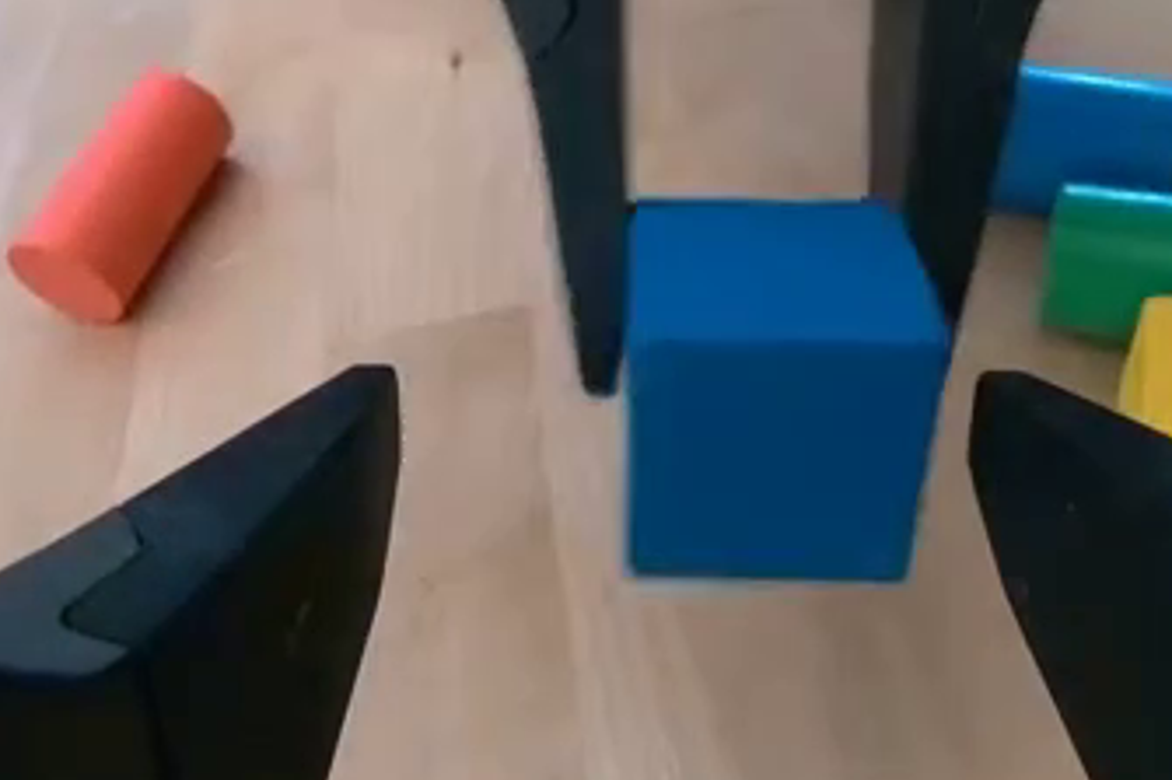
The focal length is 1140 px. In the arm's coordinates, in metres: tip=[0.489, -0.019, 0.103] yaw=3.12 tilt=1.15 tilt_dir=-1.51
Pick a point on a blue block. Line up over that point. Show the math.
Blue block: pixel (785, 327)
Going straight down, the gripper lands at: (694, 436)
Offset right in the picture ≈ 0.010 m
Offset up in the picture ≈ 0.004 m
Picture right, in the arm's axes = (cos(yaw), sin(yaw)) = (cos(3.12), sin(3.12)) = (-1.000, 0.022)
Picture up, in the arm's axes = (-sin(yaw), cos(yaw)) = (-0.022, -1.000)
Move = offset right × picture right + offset up × picture up = 0.010 × (-1.000, 0.022) + 0.004 × (-0.022, -1.000) = (-0.010, -0.004) m
Target = tip + move = (0.489, -0.019) + (-0.010, -0.004) = (0.479, -0.023) m
Length of the move = √((-0.010)² + (-0.004)²) = 0.011 m
Lined up already (within 0.02 m)? 0.011 < 0.02, so yes
